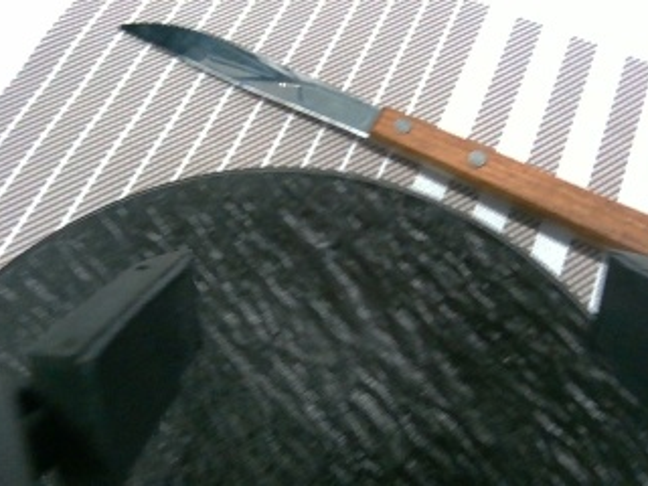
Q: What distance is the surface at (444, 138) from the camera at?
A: 14.3cm
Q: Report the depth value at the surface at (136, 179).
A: 15.5cm
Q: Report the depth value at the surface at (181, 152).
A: 15.7cm
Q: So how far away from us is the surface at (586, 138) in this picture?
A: 15.3cm
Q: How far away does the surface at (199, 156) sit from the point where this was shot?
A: 15.6cm
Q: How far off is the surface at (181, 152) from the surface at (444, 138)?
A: 9.1cm
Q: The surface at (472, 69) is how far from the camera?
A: 16.3cm
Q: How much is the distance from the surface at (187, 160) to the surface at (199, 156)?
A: 0.4cm
